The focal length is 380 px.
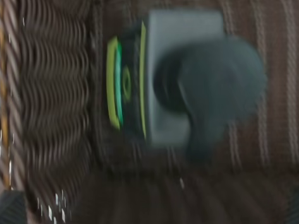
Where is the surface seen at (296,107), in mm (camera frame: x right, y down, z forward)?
(102, -3, 269)

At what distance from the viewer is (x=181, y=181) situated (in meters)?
0.25

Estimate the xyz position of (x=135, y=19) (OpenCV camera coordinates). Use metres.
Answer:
(-0.010, -0.064, 0.263)

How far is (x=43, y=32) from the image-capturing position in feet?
0.67

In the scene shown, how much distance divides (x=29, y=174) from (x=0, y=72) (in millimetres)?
49

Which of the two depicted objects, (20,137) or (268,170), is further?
(268,170)

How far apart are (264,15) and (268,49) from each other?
0.078ft

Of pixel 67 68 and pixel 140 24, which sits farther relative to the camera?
pixel 67 68

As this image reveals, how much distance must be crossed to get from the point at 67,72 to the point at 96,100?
38mm

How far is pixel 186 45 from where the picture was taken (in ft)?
0.53

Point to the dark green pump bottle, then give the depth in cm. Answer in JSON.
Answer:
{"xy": [193, 96], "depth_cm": 13.4}

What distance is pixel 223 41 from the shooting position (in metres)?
0.13

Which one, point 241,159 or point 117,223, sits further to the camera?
point 241,159

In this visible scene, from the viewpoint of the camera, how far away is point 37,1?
19.7cm

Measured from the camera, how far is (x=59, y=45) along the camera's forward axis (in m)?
0.22

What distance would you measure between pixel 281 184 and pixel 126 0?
158mm

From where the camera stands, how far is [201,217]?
0.20m

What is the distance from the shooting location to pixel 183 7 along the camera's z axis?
262mm
